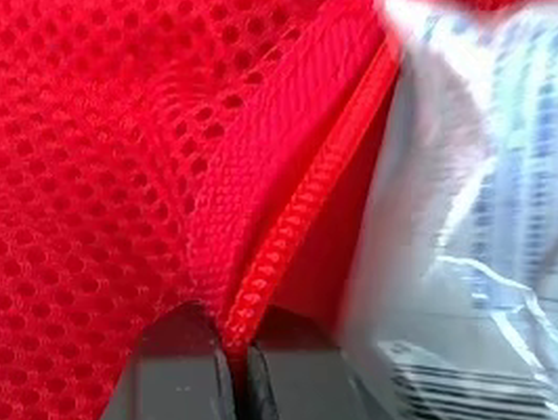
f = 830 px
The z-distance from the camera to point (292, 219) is 3 in.
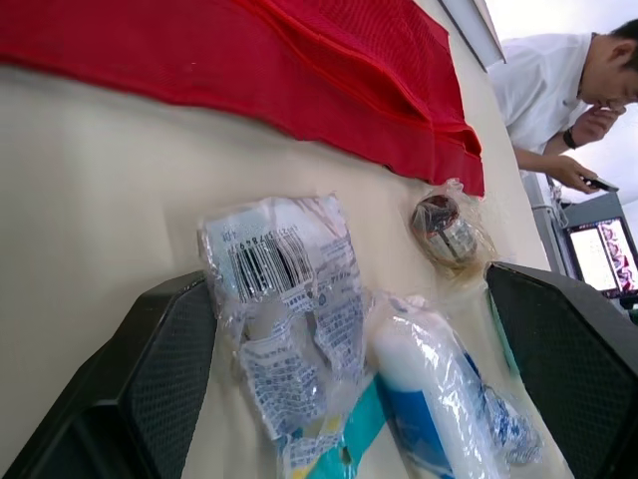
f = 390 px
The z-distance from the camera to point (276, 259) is 4 in.
